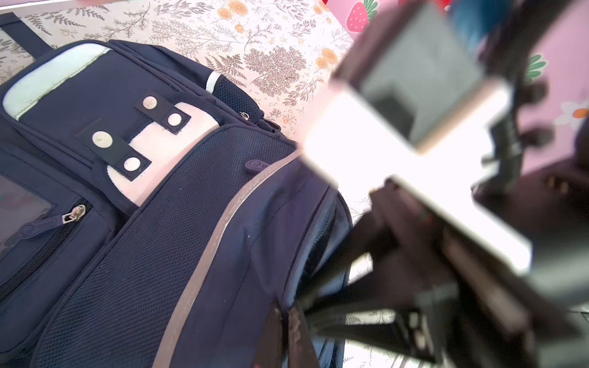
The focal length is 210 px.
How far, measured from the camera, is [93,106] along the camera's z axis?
8.63 inches

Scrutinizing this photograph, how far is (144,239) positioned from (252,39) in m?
0.415

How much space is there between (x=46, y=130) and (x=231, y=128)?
6.81 inches

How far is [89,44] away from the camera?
0.783 ft

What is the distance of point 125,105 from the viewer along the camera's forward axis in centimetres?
23.0

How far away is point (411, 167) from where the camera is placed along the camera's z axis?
61 mm

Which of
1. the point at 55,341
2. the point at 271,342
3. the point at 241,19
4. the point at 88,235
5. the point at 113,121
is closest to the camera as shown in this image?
the point at 271,342

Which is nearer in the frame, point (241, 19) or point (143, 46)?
point (143, 46)

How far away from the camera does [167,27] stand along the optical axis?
1.174ft

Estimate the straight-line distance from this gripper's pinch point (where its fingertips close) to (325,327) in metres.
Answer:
0.043

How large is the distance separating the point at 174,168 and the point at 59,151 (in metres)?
0.105

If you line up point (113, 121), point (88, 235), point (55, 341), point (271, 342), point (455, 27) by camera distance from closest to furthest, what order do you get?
point (455, 27)
point (271, 342)
point (55, 341)
point (88, 235)
point (113, 121)

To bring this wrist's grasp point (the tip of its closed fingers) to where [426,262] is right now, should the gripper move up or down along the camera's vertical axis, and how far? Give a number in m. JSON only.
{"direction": "up", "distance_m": 0.024}

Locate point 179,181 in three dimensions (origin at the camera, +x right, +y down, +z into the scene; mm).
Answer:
(-105, -11, 202)

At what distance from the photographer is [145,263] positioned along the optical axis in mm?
168

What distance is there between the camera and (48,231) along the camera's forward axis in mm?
176

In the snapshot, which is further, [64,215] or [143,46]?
[143,46]

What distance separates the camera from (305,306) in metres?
0.118

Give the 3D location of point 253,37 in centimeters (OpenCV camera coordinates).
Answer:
(-6.7, -30.0, 42.4)

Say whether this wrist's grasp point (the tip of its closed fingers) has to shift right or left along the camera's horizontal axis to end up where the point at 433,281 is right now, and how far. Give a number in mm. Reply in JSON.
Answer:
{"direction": "right", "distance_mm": 56}

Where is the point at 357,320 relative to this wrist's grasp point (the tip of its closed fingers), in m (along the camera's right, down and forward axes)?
(0.044, 0.020, 0.029)

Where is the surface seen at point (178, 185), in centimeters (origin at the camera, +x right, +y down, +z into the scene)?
(-10.5, -0.7, 20.0)

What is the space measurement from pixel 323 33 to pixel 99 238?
1.931 ft

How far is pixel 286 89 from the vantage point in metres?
0.414

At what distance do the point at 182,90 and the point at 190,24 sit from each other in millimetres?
223

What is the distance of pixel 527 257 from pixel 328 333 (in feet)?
0.312
